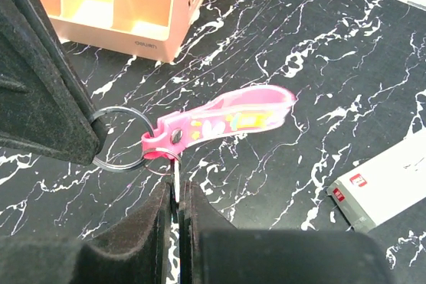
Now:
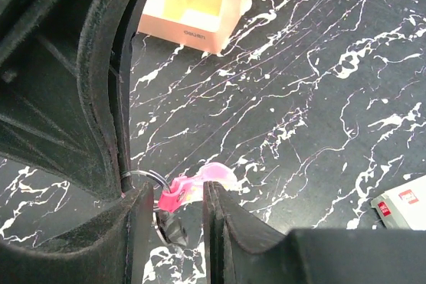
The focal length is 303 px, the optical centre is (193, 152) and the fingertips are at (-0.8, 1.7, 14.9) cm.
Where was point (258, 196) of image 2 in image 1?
[221, 196]
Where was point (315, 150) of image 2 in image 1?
[271, 146]
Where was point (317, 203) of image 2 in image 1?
[278, 196]
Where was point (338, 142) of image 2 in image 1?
[291, 137]
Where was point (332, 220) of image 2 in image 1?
[293, 211]
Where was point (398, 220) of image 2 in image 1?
[352, 204]
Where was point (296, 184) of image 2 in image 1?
[256, 180]
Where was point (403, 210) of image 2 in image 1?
[355, 193]
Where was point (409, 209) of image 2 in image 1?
[360, 192]
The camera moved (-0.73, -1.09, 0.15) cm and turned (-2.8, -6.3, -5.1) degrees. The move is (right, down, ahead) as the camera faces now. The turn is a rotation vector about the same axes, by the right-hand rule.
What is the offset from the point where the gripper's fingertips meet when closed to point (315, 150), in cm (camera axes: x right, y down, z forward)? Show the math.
Same point in image 1: (271, 146)
Lens distortion: small, but the parallax is too slight for a reliable depth
Depth ≈ 33.1 cm
Right of the camera = (x − centre x) × depth ÷ focal length = (315 − 193) × 33.1 ÷ 303 = 13.3 cm
Down from the camera = (y − centre y) × depth ÷ focal length = (150 − 152) × 33.1 ÷ 303 = -0.2 cm
Offset = (right, down, depth) − fingertips = (13.3, -0.2, 33.1) − (-0.8, 1.7, 14.9) = (14.1, -1.9, 18.2) cm
Between the fingers? no
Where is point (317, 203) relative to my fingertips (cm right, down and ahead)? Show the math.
Same point in image 1: (278, 196)
Lens distortion: small, but the parallax is too slight for a reliable depth
Depth ≈ 30.9 cm
Right of the camera ≈ 12.8 cm
Down from the camera ≈ 5.3 cm
Offset = (right, down, depth) − fingertips = (12.8, 5.3, 30.9) − (-0.8, 1.7, 14.9) = (13.6, 3.6, 16.0) cm
Between the fingers? no
